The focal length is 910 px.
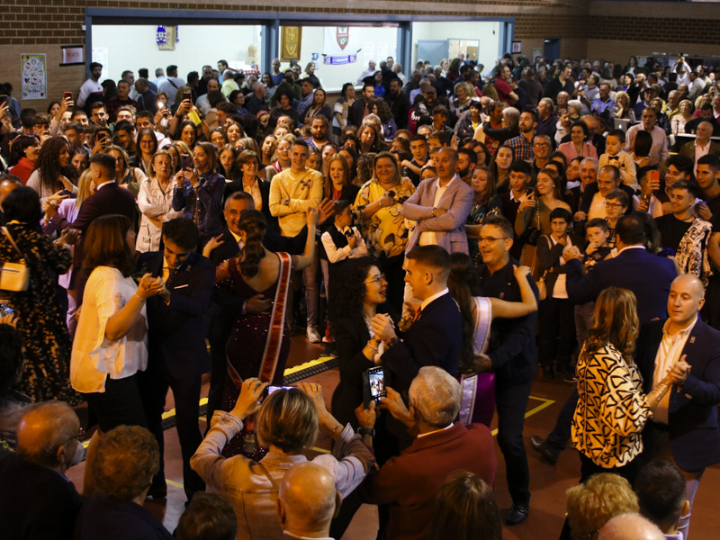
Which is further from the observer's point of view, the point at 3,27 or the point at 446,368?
the point at 3,27

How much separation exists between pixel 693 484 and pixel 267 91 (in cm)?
1597

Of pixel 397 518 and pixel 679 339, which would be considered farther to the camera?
pixel 679 339

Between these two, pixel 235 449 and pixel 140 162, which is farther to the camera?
pixel 140 162

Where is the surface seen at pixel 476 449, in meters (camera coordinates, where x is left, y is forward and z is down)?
(-0.51, 3.94, 0.78)

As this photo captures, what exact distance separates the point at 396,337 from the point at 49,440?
1.82 meters

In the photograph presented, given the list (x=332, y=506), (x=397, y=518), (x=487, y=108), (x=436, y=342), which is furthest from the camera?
(x=487, y=108)

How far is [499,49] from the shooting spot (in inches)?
1163

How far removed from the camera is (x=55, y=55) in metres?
16.5

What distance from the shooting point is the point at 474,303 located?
512cm

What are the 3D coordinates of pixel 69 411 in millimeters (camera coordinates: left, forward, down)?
(1184, 3737, 579)

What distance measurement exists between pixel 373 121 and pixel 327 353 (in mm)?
3643

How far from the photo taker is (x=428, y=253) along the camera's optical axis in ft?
15.7

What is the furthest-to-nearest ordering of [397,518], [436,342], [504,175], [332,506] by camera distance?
[504,175] > [436,342] > [397,518] > [332,506]

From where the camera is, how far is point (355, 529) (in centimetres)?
553

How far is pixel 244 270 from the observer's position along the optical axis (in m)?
5.69

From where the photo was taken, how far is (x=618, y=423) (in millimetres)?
4550

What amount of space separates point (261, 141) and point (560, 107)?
5826mm

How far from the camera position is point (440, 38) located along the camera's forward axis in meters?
28.6

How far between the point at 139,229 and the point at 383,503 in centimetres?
516

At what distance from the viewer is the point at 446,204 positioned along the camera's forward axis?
778 cm

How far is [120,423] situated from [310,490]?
2290 mm

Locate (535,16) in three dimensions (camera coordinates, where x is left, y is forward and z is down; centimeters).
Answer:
(-600, 3095, -868)
